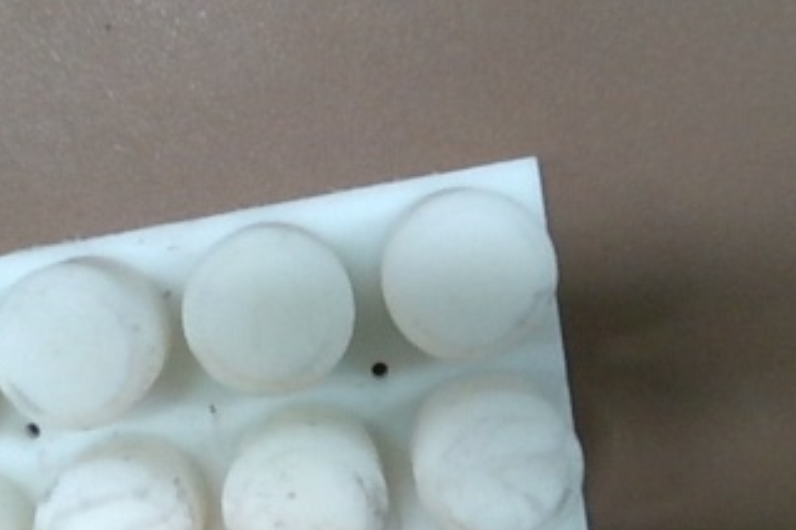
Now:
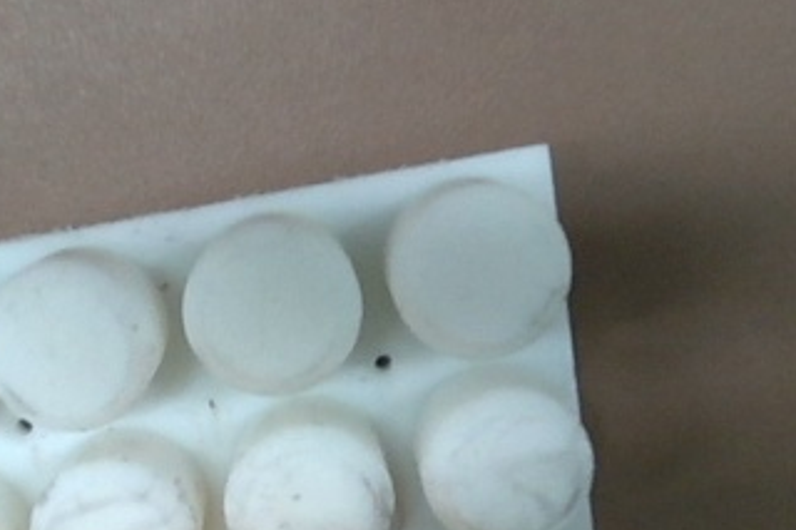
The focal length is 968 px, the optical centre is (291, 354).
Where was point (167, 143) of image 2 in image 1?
[172, 158]
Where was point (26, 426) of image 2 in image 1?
[33, 431]
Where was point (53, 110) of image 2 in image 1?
[62, 127]
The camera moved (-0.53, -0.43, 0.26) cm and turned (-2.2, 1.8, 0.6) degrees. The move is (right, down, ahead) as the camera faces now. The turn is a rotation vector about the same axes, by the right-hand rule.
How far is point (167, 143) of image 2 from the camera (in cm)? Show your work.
In image 1: (172, 158)
Lens distortion: small
Corrected for the turn = (172, 158) rotated by (2.2, -1.8, -0.6) degrees = (138, 119)
Disparity in x = 138 - 167 = -29 px
Pixels from centre = 138 - 291 = -153 px
Depth = (focal length × move right - pixels from centre × move ahead) / disparity = (968 × (-0.53) - (-153) × 0.26) / (-29) = (-513.04 - (-39.78)) / (-29) = -473.26 / (-29) = 16.3 cm
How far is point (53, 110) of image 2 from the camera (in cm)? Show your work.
In image 1: (62, 127)
Lens distortion: small
Corrected for the turn = (62, 127) rotated by (2.2, -1.8, -0.6) degrees = (25, 88)
Disparity in x = 25 - 53 = -28 px
Pixels from centre = 25 - 291 = -266 px
Depth = (focal length × move right - pixels from centre × move ahead) / disparity = (968 × (-0.53) - (-266) × 0.26) / (-28) = (-513.04 - (-69.16)) / (-28) = -443.88 / (-28) = 15.9 cm
